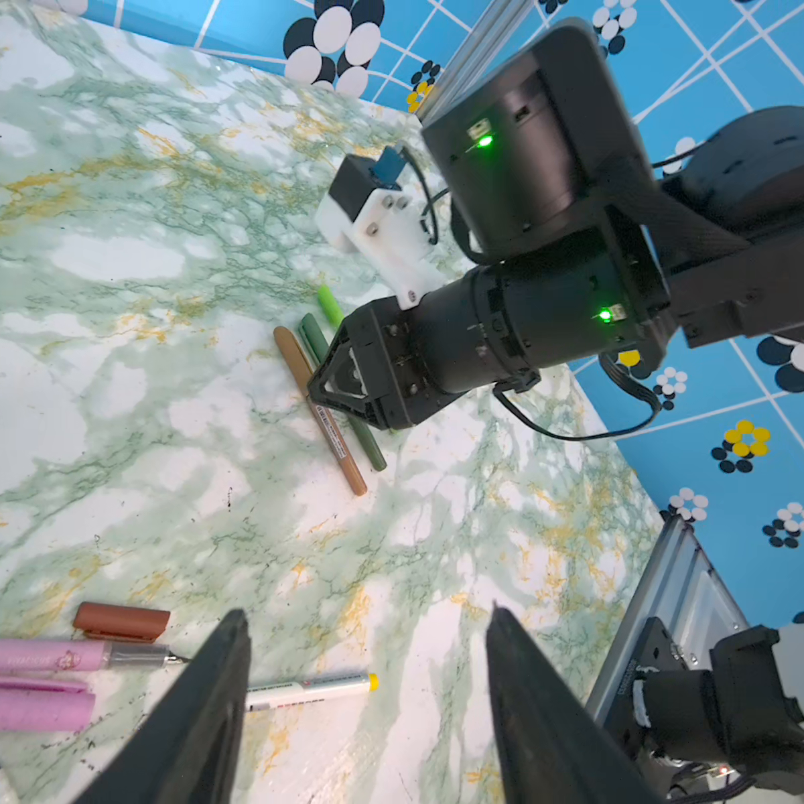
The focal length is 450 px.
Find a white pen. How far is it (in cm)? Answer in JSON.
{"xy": [291, 693], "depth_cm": 25.1}
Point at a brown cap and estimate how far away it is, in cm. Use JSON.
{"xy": [126, 624], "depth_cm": 22.1}
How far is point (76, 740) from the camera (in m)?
0.201
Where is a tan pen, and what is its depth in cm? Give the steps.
Location: (287, 342)
Endpoints: (279, 326), (362, 495)
Apparent size = √((362 − 279)² + (495 − 326)²) = 188 px
Physical size ≈ 14.0 cm
Distance = focal length × physical size ÷ apparent size = 450 × 14.0 ÷ 188 = 33.5 cm
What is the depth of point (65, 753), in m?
0.198
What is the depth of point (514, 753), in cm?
7.8
